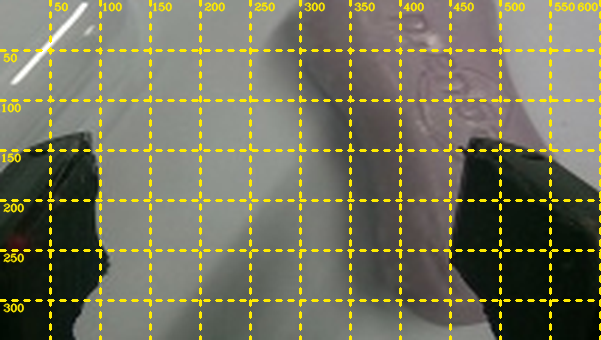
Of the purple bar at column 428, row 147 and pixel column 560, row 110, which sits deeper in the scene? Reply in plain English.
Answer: Of the purple bar at column 428, row 147 and pixel column 560, row 110, the one with the larger depth is pixel column 560, row 110.
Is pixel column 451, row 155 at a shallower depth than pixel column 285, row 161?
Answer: yes
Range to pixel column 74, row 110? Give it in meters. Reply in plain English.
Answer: Looking through the camera, pixel column 74, row 110 is about 0.165 m away.
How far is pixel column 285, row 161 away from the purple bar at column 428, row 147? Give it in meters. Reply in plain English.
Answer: From pixel column 285, row 161 to the purple bar at column 428, row 147 it is 0.042 m.
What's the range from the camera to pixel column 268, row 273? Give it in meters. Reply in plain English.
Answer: Relative to the camera, pixel column 268, row 273 sits at a depth of 0.163 m.
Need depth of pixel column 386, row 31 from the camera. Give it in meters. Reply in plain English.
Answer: The camera depth at pixel column 386, row 31 is 0.149 m.
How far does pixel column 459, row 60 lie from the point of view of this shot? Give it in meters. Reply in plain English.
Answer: The distance from the camera to pixel column 459, row 60 comes out to 0.149 m.
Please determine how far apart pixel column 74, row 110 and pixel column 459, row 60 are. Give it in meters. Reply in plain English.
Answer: Pixel column 74, row 110 and pixel column 459, row 60 are 0.102 m apart.
